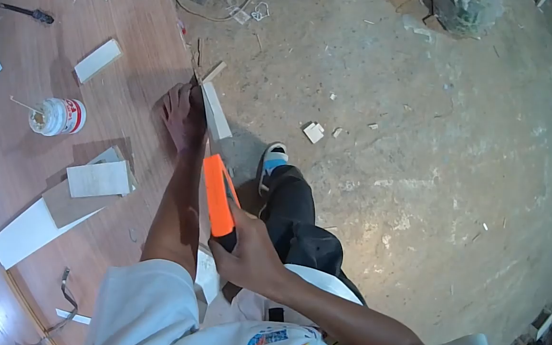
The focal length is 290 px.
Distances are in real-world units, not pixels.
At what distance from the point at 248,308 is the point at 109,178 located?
1.245 feet

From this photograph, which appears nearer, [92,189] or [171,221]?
[171,221]

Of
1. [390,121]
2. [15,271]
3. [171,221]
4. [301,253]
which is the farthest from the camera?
[390,121]

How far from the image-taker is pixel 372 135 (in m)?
1.395

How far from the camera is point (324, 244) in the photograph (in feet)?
1.827

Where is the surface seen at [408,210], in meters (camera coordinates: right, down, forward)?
(0.744, 0.204, 1.506)

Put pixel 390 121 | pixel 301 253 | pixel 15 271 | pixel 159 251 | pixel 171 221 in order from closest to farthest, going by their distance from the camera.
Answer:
pixel 159 251 < pixel 171 221 < pixel 301 253 < pixel 15 271 < pixel 390 121

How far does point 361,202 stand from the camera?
145.8 cm

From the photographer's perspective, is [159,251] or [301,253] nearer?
[159,251]

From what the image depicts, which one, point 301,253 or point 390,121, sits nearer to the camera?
point 301,253

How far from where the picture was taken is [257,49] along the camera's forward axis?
1291mm

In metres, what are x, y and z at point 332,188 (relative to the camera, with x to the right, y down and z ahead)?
(0.277, 0.076, 1.419)

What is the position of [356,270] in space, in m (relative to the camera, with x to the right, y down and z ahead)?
(0.455, 0.534, 1.517)

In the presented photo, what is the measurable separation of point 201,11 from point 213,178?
1.223 metres

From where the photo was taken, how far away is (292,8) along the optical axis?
1272 millimetres

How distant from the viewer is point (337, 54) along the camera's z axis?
1328mm

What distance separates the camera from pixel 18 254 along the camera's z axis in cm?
57.3

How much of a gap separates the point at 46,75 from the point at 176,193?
49.9cm

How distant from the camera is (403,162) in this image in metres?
1.433

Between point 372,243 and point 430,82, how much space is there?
92.5 centimetres

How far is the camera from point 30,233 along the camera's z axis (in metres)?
0.561

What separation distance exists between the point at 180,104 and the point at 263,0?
1.022m

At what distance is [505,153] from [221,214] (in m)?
2.069
